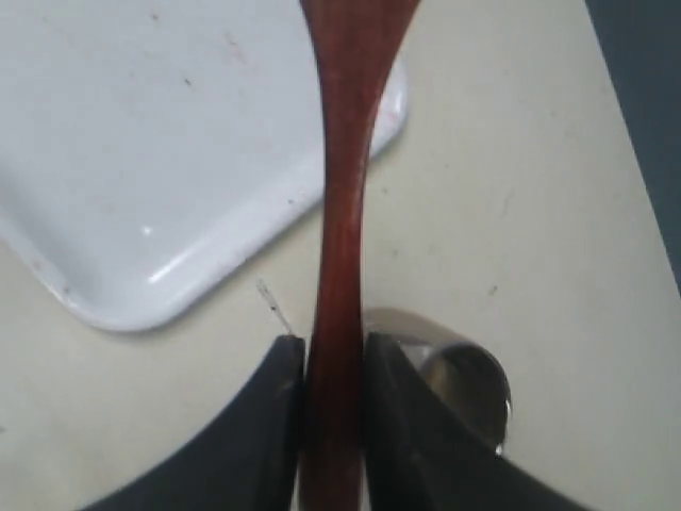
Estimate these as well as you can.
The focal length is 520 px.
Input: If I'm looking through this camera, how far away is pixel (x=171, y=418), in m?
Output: approx. 0.228 m
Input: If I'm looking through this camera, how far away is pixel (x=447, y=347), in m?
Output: approx. 0.210 m
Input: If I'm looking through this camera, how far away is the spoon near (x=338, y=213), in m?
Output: approx. 0.099 m
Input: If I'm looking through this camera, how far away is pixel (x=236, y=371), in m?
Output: approx. 0.242 m
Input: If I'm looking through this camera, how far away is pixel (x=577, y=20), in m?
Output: approx. 0.358 m
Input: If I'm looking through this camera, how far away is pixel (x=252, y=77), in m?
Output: approx. 0.236 m
